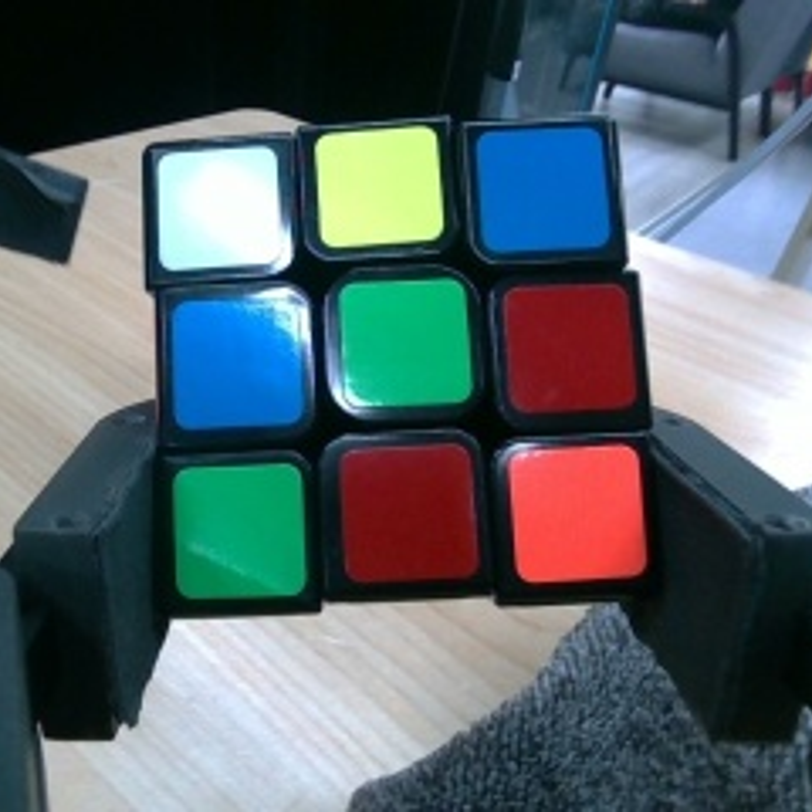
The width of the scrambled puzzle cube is 5.6 cm.
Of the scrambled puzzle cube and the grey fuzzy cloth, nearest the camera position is the scrambled puzzle cube.
